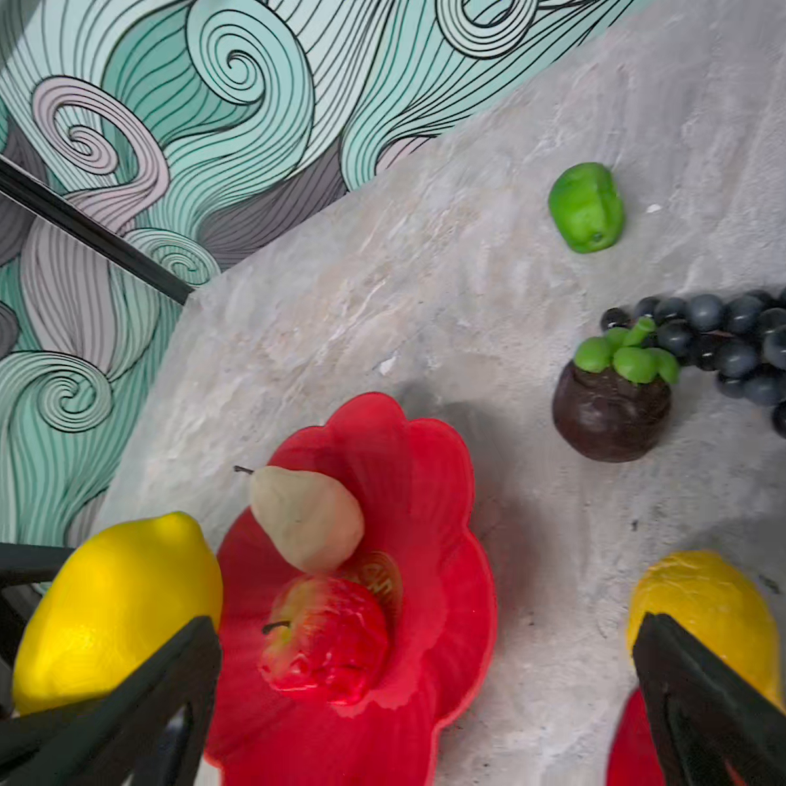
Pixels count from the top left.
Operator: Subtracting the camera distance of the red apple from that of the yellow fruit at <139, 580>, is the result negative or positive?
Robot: negative
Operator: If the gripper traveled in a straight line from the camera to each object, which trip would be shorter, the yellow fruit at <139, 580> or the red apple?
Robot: the yellow fruit
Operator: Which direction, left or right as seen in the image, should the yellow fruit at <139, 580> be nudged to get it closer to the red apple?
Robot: right
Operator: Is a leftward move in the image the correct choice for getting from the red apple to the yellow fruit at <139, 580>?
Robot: yes
